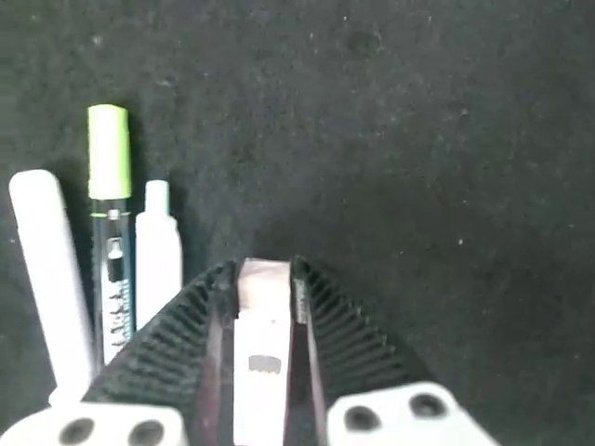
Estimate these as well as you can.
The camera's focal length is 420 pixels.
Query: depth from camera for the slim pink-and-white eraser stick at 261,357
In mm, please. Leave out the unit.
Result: 123
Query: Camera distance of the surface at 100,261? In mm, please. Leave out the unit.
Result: 118
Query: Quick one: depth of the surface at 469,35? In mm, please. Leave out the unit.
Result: 116
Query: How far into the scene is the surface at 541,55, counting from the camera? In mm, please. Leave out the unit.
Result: 118
